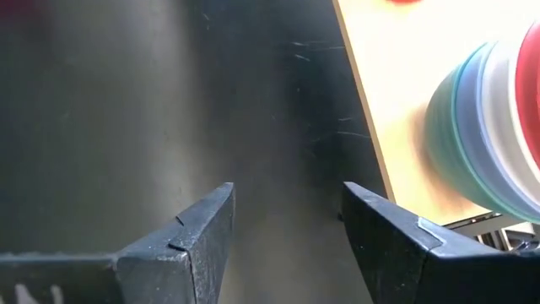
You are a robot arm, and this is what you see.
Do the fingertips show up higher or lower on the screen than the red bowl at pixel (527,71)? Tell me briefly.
In the picture, the fingertips appear lower than the red bowl at pixel (527,71).

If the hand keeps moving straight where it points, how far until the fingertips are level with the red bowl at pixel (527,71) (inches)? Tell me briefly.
I'd say 2.6 inches.

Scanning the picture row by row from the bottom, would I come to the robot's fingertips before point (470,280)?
No.

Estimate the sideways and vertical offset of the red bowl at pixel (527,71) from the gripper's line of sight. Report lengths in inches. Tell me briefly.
Approximately 5.4 inches to the right and 1.8 inches up.

